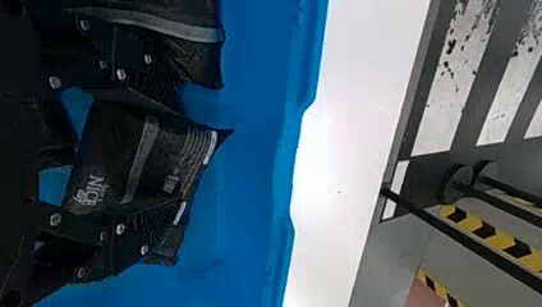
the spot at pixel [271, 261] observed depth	8 in
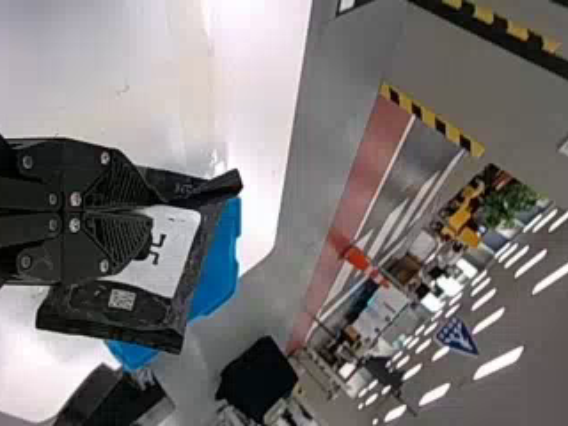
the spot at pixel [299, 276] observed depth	176 in
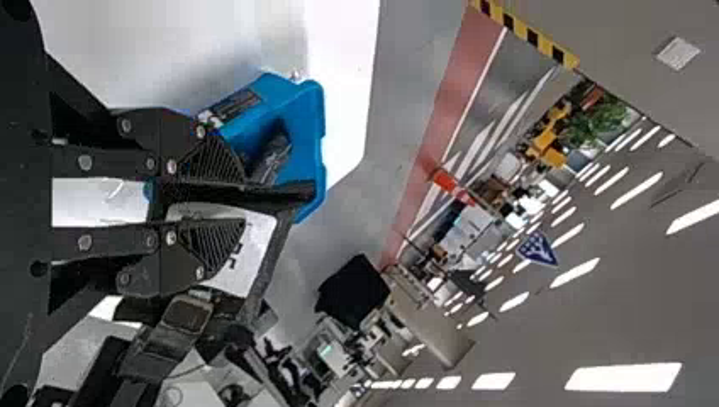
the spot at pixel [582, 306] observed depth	176 in
